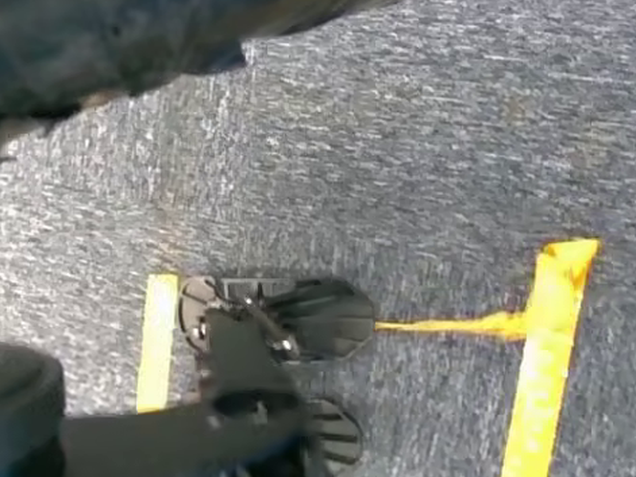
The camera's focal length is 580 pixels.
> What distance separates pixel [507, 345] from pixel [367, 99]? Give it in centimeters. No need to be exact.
18 cm
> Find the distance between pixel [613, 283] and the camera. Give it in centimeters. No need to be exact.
37 cm
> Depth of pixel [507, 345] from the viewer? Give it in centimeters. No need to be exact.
39 cm
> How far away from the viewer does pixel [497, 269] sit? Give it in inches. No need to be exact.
15 in
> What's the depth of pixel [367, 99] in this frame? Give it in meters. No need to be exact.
0.39 m
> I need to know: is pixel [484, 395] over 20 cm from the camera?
yes
